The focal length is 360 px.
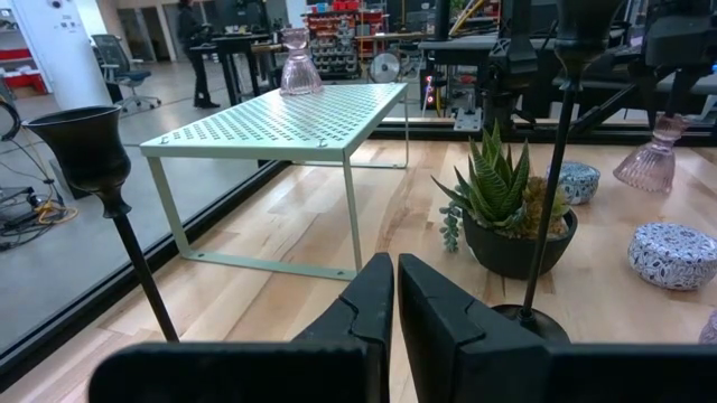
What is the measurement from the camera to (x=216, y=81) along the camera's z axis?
3654mm

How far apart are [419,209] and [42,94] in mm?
4417

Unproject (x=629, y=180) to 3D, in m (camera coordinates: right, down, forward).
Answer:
(0.386, -0.034, 0.519)

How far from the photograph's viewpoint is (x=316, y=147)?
313mm

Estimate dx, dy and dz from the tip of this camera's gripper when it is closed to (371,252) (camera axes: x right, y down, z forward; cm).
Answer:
(0.1, 3.5, 30.3)

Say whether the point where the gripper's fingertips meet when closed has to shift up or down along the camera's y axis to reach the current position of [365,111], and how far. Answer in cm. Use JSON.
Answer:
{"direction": "up", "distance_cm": 12.7}

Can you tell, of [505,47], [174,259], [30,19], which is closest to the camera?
[174,259]

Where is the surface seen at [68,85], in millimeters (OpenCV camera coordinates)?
(-2492, -1012, 3052)

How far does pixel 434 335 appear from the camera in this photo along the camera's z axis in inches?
2.79

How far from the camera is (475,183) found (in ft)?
1.11

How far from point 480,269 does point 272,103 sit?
1.124ft

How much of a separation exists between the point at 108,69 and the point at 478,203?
13.352ft

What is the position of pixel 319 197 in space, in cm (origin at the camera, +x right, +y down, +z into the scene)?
(-6.2, -1.0, 54.1)

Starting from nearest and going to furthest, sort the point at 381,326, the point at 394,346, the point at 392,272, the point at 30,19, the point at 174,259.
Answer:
the point at 381,326 < the point at 392,272 < the point at 394,346 < the point at 174,259 < the point at 30,19

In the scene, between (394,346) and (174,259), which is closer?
(394,346)

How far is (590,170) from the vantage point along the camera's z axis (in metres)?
0.47

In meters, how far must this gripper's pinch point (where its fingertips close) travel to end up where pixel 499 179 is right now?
0.25

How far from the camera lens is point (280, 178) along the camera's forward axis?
614 mm

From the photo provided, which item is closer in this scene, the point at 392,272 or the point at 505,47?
the point at 392,272

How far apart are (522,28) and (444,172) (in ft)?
0.88

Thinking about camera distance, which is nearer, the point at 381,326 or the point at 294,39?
the point at 381,326

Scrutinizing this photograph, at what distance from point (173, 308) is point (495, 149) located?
1.106 ft

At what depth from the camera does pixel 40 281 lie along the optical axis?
5.268 ft

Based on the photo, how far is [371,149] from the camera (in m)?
0.73

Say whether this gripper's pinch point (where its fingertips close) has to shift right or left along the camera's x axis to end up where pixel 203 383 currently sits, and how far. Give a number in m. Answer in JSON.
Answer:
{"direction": "left", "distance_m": 0.026}

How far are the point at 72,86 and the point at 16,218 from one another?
5.173 feet

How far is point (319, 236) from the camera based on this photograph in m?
0.45
